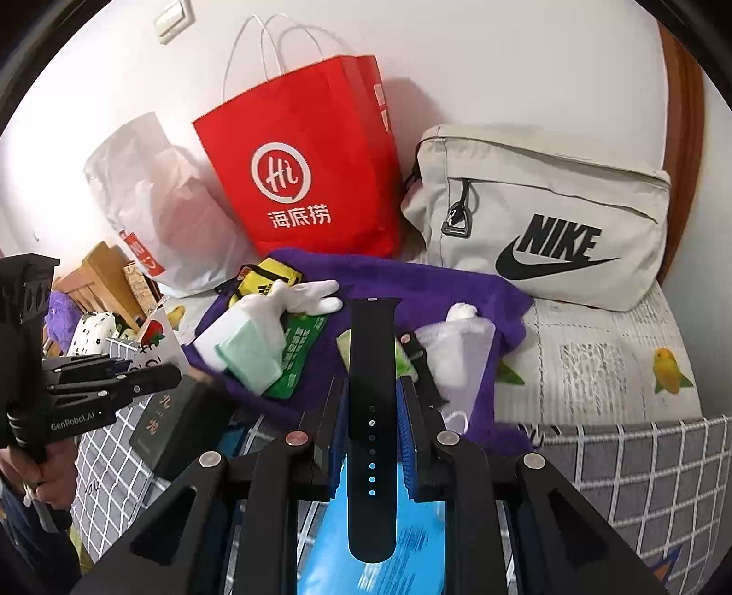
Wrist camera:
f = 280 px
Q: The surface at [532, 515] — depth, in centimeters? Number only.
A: 4.2
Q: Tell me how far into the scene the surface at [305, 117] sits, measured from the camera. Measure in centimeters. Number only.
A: 25.5
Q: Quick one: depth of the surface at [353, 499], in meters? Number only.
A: 0.095
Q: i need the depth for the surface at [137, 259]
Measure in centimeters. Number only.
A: 40.7
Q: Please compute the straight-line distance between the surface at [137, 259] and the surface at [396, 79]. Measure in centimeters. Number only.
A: 53.6
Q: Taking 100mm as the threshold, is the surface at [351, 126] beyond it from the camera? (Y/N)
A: Y
